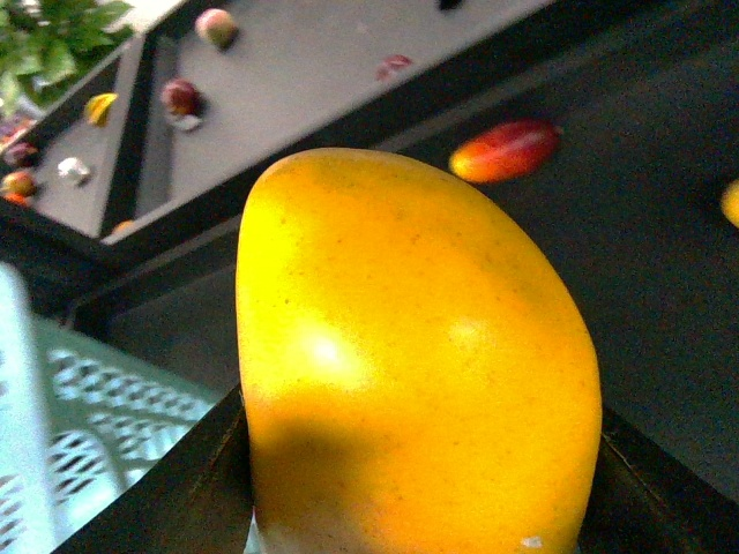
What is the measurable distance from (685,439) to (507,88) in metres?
0.40

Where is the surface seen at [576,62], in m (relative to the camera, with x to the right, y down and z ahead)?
(0.225, -0.239, 0.496)

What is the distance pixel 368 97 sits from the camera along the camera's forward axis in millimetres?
640

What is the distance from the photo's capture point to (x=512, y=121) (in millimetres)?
536

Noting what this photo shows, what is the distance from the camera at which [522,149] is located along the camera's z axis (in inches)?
20.36

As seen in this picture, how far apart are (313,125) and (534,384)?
0.68 metres

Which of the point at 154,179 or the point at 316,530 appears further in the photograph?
the point at 154,179

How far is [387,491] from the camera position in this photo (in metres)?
0.07

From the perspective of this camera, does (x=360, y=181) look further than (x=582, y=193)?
No

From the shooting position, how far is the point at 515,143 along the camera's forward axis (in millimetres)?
519

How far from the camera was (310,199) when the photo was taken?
0.07m

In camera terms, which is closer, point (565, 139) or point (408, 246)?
point (408, 246)

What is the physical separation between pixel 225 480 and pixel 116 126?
126.4cm

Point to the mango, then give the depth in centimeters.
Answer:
(416, 346), 6.3 centimeters

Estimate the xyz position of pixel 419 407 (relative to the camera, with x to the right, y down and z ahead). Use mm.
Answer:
(7, 17, 63)

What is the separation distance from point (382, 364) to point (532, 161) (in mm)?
516

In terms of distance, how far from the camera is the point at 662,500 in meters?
0.06

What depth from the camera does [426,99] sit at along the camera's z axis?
0.64 m
